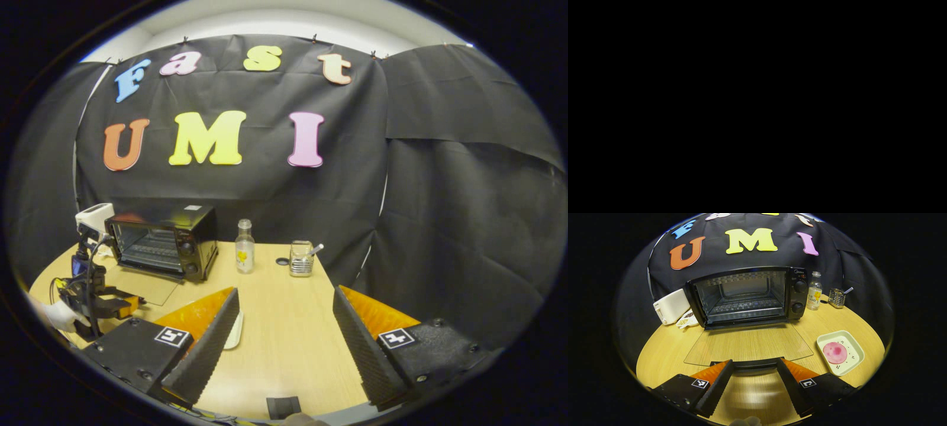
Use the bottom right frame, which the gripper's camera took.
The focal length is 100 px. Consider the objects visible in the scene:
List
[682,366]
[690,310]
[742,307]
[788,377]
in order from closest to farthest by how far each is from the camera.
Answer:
[788,377] < [682,366] < [742,307] < [690,310]

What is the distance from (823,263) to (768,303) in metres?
0.682

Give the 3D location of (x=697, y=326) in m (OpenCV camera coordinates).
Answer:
(-0.235, 0.019, 0.322)

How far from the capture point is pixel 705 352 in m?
0.210

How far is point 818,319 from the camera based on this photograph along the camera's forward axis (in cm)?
27.7

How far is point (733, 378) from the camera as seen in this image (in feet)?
0.487

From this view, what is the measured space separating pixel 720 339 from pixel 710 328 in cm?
5.6

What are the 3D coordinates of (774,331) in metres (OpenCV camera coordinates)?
(0.050, 0.031, 0.258)

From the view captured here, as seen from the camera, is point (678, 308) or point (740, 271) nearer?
point (740, 271)

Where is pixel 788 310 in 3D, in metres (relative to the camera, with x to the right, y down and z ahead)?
(0.088, -0.035, 0.247)

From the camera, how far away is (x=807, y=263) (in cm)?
47.7

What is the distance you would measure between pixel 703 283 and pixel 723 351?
226 mm

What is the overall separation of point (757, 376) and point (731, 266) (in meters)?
0.585

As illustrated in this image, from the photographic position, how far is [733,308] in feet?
1.009

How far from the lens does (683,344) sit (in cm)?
23.3

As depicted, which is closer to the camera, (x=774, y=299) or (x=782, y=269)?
(x=782, y=269)

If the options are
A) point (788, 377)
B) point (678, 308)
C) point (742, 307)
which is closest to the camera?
point (788, 377)

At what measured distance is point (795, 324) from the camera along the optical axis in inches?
10.75

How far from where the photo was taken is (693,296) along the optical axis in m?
0.212

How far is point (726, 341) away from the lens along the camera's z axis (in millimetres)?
240

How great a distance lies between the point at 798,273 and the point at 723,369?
263 millimetres

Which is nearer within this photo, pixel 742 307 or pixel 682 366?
pixel 682 366
